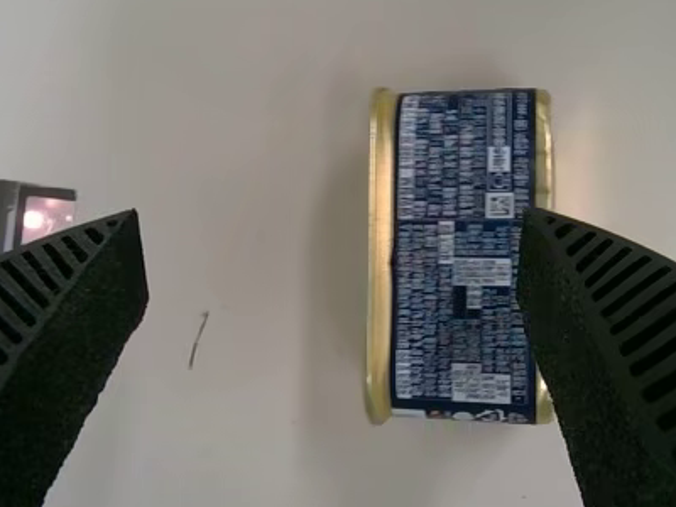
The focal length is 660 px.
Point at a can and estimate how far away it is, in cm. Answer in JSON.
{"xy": [460, 159], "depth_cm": 19.4}
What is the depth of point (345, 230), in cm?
24.9
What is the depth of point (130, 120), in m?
0.28
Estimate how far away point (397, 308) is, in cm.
19.5
